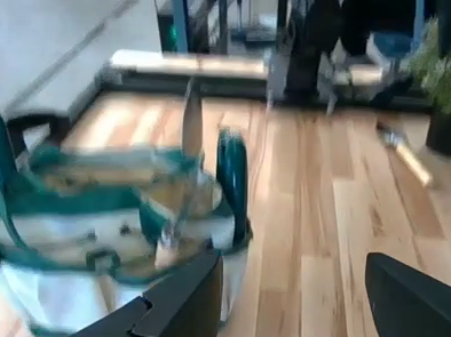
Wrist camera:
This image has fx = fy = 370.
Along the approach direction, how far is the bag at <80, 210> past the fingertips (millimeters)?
The bag at <80, 210> lies ahead of the gripper tips, along the gripper axis, by 172 mm.
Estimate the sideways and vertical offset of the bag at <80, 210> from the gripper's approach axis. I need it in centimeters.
The alignment correction needed for the bag at <80, 210> in the tool frame is 15.2 cm to the left and 4.4 cm down.
